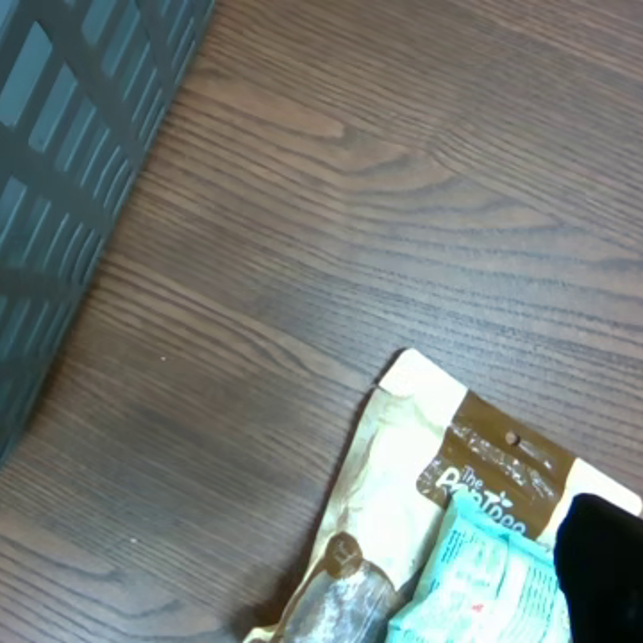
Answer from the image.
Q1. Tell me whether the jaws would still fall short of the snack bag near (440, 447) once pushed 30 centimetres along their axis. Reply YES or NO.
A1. NO

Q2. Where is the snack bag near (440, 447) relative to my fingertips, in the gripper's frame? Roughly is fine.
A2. 10 centimetres right; 12 centimetres down; 18 centimetres forward

